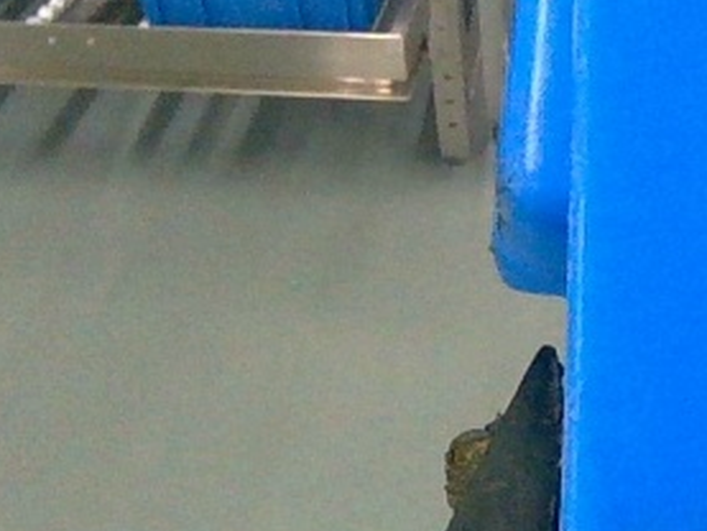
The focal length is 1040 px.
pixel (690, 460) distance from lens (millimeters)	67
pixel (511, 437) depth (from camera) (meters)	0.087
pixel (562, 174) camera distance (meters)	0.083
